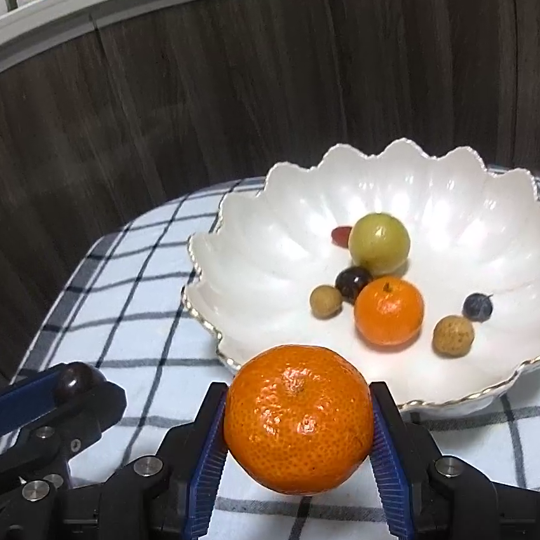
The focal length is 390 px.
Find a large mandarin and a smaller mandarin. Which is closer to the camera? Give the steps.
Large mandarin: pixel (298, 419), depth ~ 9.1 cm
Smaller mandarin: pixel (389, 311), depth ~ 23.7 cm
Depths: 9.1 < 23.7
Closer to the camera: large mandarin
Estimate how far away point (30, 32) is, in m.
0.348
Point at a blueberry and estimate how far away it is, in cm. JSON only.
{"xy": [478, 307], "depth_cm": 24.8}
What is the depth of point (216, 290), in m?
0.265
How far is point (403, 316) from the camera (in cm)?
23.6
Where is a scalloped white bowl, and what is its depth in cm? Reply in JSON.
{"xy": [495, 230], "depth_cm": 29.9}
